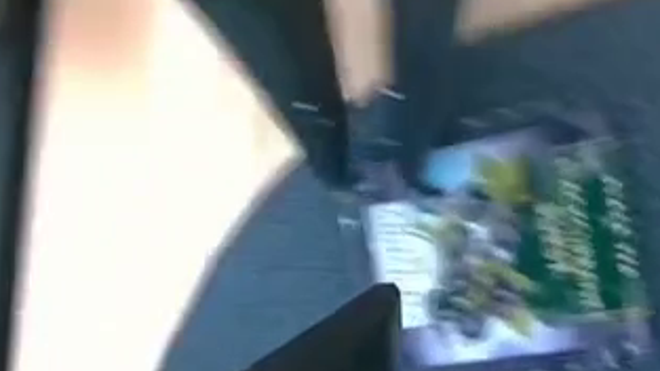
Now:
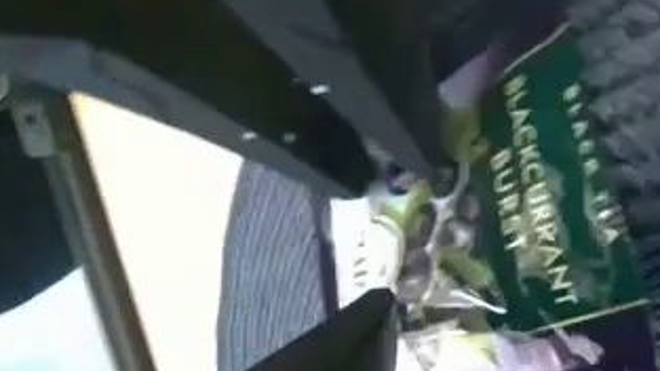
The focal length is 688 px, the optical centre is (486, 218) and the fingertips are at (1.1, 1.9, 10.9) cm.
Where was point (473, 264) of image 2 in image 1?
[514, 275]
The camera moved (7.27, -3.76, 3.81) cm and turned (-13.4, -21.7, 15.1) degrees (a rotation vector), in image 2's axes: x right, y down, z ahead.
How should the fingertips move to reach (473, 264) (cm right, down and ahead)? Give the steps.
Match in image 1: (514, 275)
Lens distortion: small
With the camera's turn undone = (514, 275) rotated by (13.4, 21.7, -15.1) degrees = (786, 63)
Shift in x = 786 − 473 = 313 px
Pixels from centre = 786 − 486 = 300 px
Depth = (focal length × move right − pixels from centre × move ahead) / shift = (688 × 7.27 − 300 × 3.81) / 313 = (5001.76 − 1143) / 313 = 3858.76 / 313 = 12.3 cm
Right of the camera = (x − centre x) × depth / focal length = (473 − 486) × 12.3 / 688 = -0.2 cm
Down from the camera = (y − centre y) × depth / focal length = (264 − 218) × 12.3 / 688 = 0.8 cm
Offset = (right, down, depth) − fingertips = (-0.2, 0.8, 12.3) − (1.1, 1.9, 10.9) = (-1.3, -1.1, 1.4) cm
Between the fingers? no
